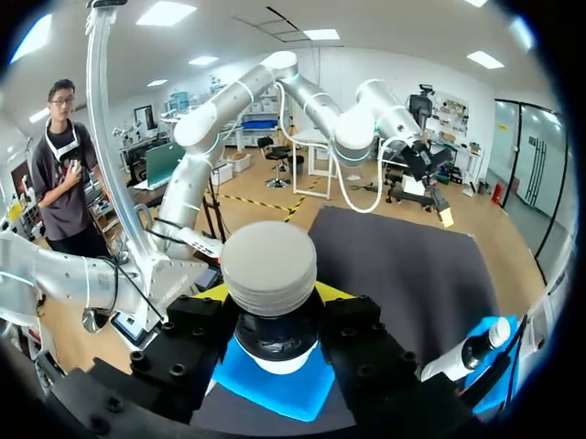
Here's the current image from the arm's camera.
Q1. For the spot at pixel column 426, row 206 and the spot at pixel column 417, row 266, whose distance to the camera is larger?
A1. the spot at pixel column 426, row 206

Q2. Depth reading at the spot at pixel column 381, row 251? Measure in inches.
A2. 19.5 in

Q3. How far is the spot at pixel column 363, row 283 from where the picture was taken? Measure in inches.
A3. 16.3 in

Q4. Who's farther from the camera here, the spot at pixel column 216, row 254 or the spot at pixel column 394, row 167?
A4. the spot at pixel column 394, row 167

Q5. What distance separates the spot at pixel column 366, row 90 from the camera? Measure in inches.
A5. 14.4 in

